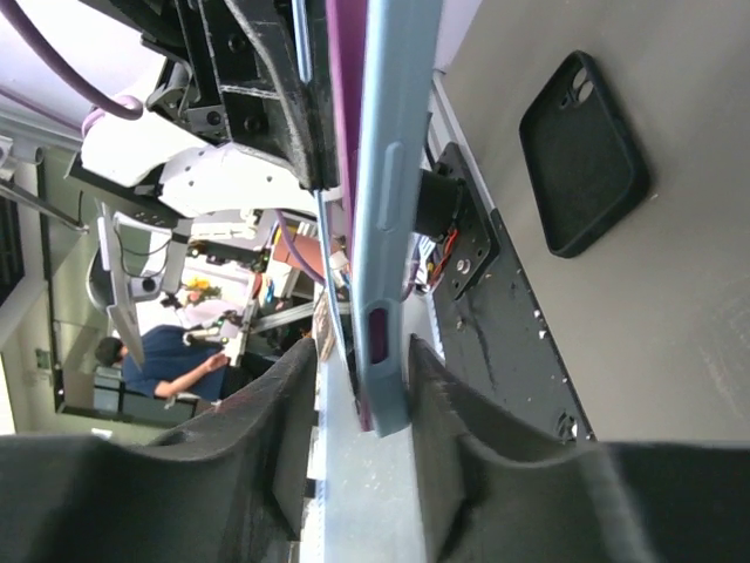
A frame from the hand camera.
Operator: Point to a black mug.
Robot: I can't see the black mug here.
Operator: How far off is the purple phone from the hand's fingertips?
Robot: approx 8.3 centimetres
